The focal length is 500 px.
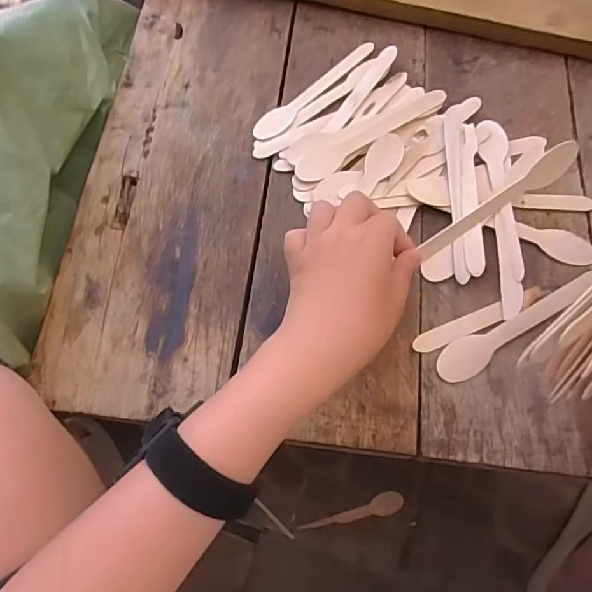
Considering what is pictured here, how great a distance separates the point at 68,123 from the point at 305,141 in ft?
0.674

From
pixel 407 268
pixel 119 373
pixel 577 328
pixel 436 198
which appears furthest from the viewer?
pixel 436 198

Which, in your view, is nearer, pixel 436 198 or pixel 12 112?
pixel 12 112

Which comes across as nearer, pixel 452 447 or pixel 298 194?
pixel 452 447

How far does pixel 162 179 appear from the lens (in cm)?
45.0

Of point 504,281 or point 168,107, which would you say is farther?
point 168,107

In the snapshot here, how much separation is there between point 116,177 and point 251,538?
19.58 inches

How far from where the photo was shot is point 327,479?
2.350ft

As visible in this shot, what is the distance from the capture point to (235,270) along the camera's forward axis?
413 millimetres

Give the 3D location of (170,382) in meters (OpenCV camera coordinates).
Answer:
(-0.094, 0.065, 0.379)

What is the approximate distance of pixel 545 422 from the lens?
0.354 m

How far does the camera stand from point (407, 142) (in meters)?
0.443

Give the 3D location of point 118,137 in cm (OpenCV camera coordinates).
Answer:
(-16.5, -14.8, 46.8)

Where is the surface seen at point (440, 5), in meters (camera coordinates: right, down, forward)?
(0.140, -0.282, 0.490)

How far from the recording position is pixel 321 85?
48.1 centimetres

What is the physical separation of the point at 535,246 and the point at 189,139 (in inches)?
12.47

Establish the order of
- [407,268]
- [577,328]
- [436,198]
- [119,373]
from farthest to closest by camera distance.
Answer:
[436,198]
[119,373]
[407,268]
[577,328]

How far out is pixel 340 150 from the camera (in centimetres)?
44.5

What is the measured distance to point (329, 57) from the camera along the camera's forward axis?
499 mm

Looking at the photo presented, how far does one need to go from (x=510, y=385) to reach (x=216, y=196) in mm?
283

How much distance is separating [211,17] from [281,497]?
0.604 metres

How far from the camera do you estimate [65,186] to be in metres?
0.492

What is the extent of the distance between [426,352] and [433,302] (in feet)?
0.142
